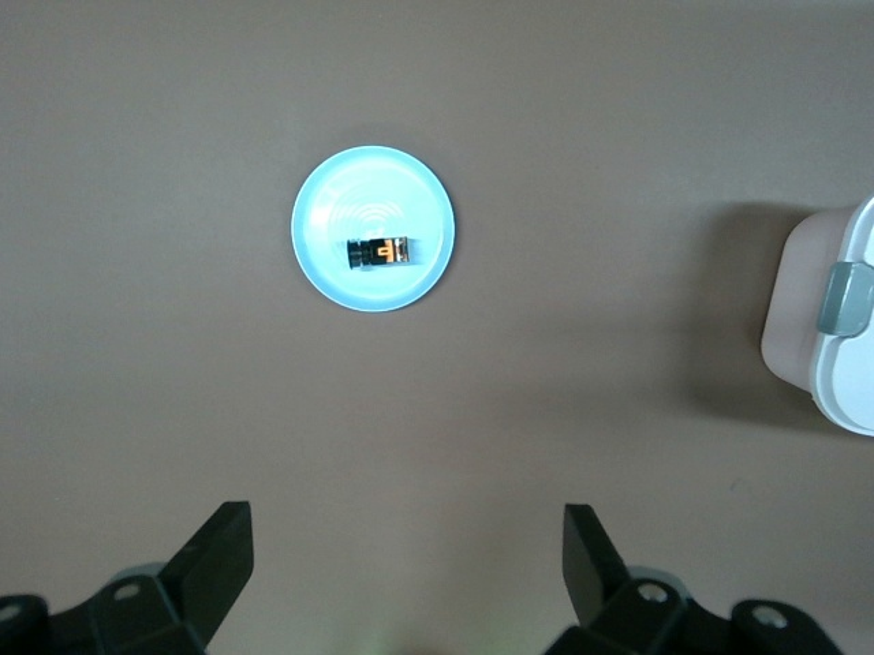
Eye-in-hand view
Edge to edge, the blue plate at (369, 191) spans 18.5 cm.
